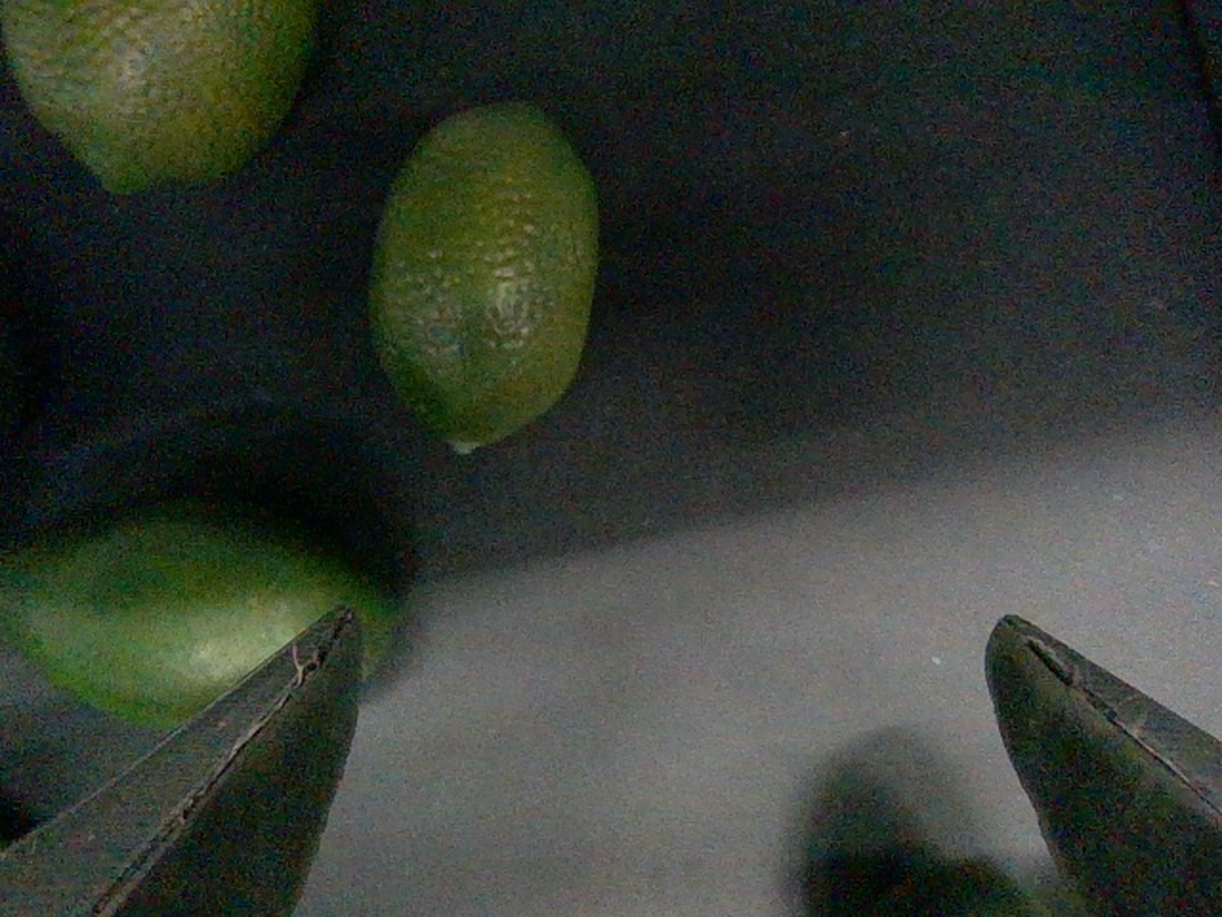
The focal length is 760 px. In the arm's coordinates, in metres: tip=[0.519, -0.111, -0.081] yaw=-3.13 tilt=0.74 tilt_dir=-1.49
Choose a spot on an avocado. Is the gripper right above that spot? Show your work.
Avocado: pixel (482, 268)
Going straight down, the gripper lands at: (663, 637)
Gap right in the image ≈ -0.038 m
Gap up in the image ≈ 0.074 m
Image right, in the arm's axes = (cos(yaw), sin(yaw)) = (cos(-3.13), sin(-3.13)) = (-1.000, -0.012)
Image up, in the arm's axes = (-sin(yaw), cos(yaw)) = (0.012, -1.000)
Move = gap right · image right + gap up · image up = -0.038 · (-1.000, -0.012) + 0.074 · (0.012, -1.000) = (0.039, -0.074) m
Target = tip + move = (0.519, -0.111) + (0.039, -0.074) = (0.558, -0.185) m
Length of the move = √(0.039² + (-0.074)²) = 0.084 m
Lined up (within 0.02 m)? 0.084 ≥ 0.02, so no
